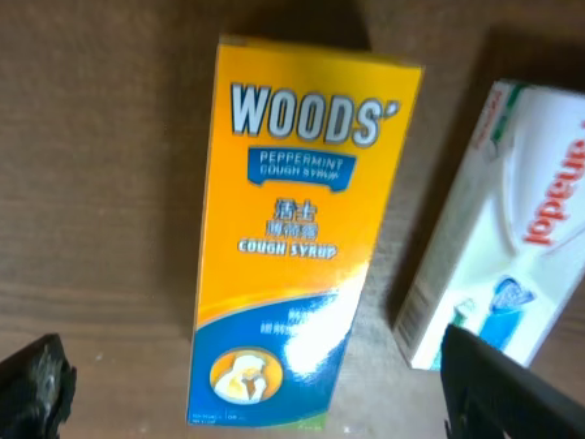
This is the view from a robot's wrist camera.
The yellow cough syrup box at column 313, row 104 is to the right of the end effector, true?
Yes
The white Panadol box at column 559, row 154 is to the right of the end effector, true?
Yes
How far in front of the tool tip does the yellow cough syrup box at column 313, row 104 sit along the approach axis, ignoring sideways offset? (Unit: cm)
4.6
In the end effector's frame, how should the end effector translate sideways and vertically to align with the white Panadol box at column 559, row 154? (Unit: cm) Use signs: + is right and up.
[11.0, 2.7]
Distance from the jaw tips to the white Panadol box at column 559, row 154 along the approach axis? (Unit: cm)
6.6
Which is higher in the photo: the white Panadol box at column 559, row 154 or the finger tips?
The white Panadol box at column 559, row 154
